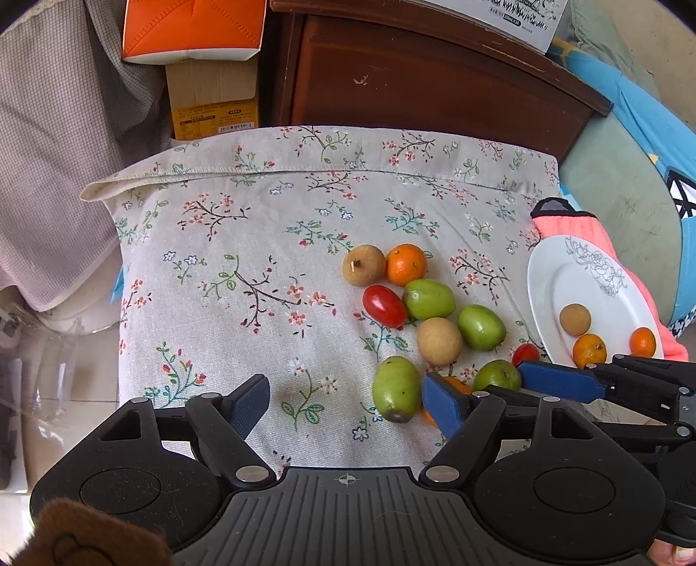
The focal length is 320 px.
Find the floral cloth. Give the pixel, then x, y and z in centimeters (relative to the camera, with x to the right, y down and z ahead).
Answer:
(261, 244), at (-6.3, -4.1, 22.6)

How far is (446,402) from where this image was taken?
116mm

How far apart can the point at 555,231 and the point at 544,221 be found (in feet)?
0.056

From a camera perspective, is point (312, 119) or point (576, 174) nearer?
point (312, 119)

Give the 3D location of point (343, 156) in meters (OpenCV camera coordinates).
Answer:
(-0.005, -0.141, 0.294)

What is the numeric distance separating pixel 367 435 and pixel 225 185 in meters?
0.229

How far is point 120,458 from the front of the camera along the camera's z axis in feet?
0.177

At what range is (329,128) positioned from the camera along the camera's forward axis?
0.288 meters

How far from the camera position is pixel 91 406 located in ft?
1.280

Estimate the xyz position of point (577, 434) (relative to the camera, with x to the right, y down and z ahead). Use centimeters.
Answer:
(6.2, 3.6, 6.7)

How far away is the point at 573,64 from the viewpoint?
349 millimetres

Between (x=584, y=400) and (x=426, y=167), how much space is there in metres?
0.275

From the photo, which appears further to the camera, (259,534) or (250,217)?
(250,217)

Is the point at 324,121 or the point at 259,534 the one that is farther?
the point at 324,121

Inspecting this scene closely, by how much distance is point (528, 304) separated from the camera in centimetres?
24.5

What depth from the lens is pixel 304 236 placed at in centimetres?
23.7

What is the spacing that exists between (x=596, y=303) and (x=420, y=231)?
7.81 inches

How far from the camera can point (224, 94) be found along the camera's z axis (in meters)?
0.347
